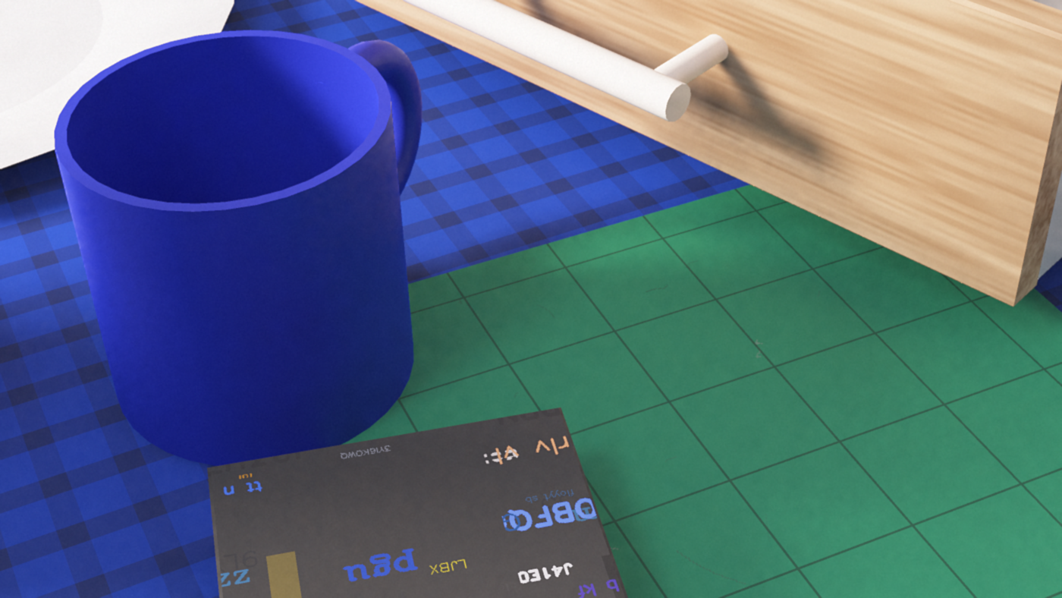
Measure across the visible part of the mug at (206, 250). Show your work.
Actual size ≈ 7.8 cm
Opposite edges: (86, 271), (401, 217)
Apparent size = √((401 - 86)² + (271 - 217)²) = 320 px
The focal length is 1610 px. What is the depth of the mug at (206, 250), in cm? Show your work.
Distance from the camera = focal length · actual size / apparent size = 1610 · 7.8 / 320 = 39.2 cm
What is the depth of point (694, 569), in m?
0.38
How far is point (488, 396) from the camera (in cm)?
43.1
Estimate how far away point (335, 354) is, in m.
0.40
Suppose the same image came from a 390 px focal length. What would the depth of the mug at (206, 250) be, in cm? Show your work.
Distance from the camera = focal length · actual size / apparent size = 390 · 7.8 / 320 = 9.5 cm
